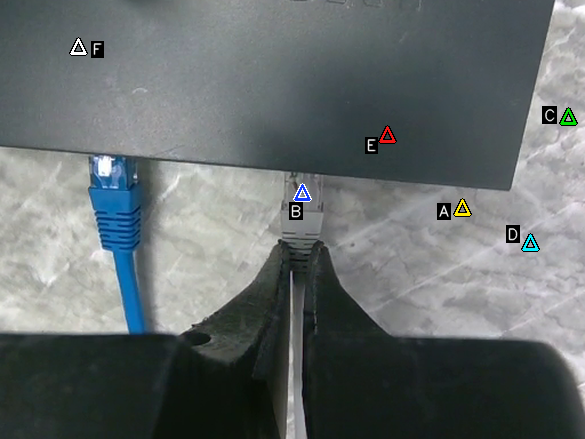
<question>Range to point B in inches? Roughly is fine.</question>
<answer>6</answer>
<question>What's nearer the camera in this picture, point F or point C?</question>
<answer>point F</answer>
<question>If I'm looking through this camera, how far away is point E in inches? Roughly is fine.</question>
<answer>5</answer>
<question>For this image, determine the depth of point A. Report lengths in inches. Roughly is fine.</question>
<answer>6</answer>
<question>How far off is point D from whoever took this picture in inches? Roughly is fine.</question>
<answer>6</answer>
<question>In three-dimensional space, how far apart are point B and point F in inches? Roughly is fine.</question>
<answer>3</answer>
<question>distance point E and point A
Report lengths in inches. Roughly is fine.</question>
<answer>2</answer>
